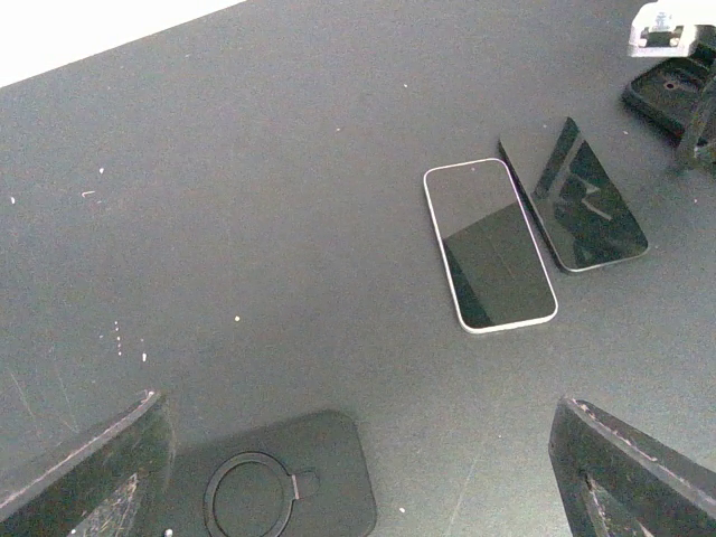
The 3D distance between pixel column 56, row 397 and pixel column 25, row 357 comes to 5cm.
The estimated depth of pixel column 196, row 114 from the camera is 44cm.
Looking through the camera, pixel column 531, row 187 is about 36cm away.
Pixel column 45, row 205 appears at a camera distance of 41cm.
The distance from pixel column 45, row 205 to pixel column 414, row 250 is 34cm.
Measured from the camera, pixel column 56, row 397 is 32cm away.
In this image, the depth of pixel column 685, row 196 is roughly 35cm.
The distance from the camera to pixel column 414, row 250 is 35cm.
